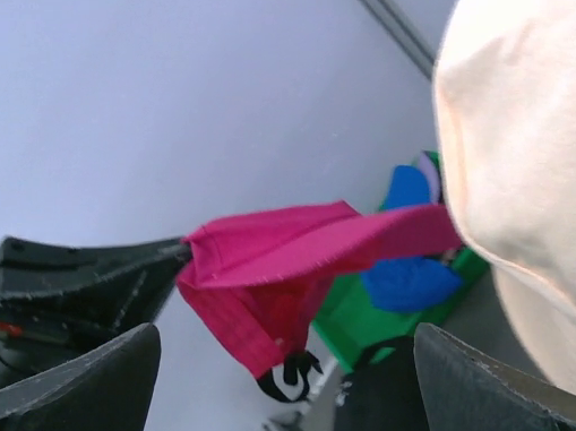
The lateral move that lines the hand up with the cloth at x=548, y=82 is 7.0 centimetres to the right.
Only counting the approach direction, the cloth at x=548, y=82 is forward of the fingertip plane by 3.3 centimetres.
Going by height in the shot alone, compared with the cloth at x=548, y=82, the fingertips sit lower.
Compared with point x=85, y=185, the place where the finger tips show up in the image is lower.
